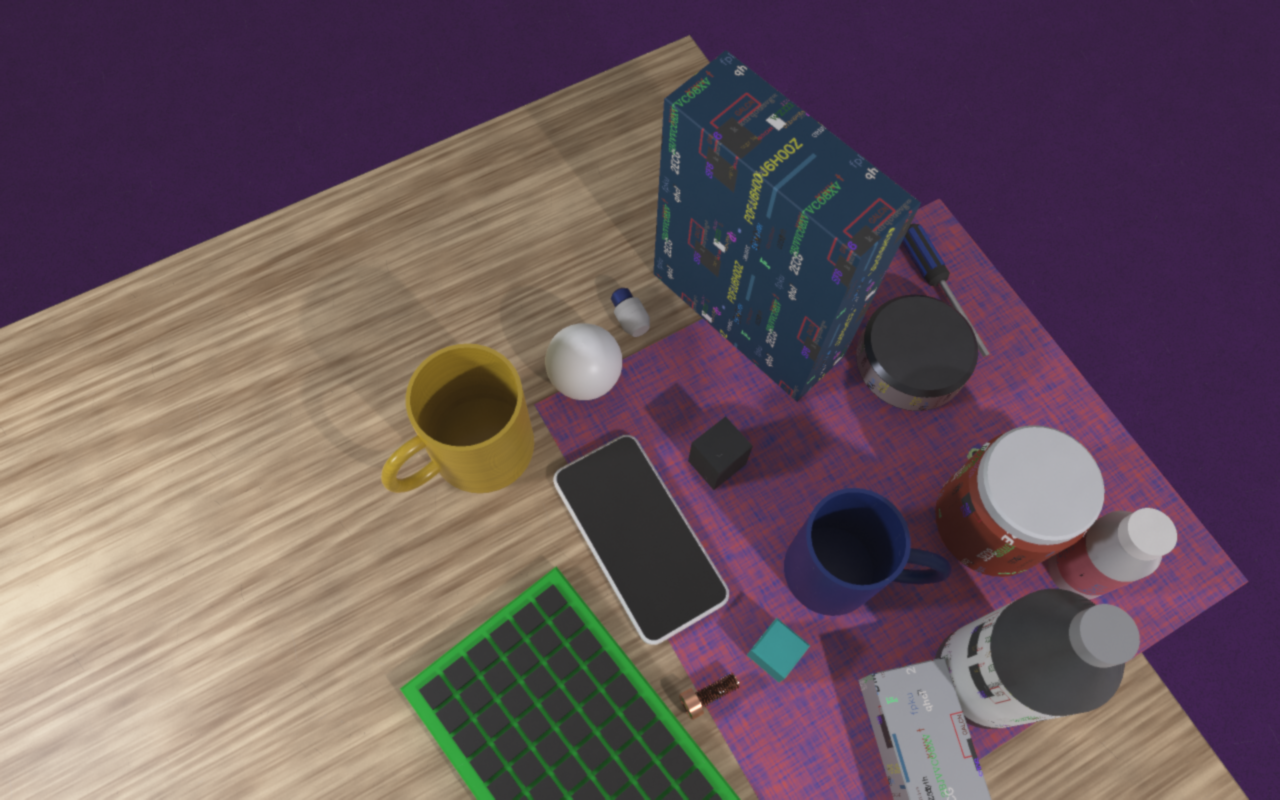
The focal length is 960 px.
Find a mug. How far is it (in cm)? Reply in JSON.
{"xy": [465, 414], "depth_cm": 72.0}
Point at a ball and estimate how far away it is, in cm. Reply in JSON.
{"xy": [583, 361], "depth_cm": 68.2}
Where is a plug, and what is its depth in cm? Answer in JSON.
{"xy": [630, 312], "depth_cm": 73.5}
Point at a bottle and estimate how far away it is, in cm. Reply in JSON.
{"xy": [1114, 552], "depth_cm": 60.8}
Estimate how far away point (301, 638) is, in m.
0.659
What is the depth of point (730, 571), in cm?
68.1
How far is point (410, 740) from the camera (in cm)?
63.5
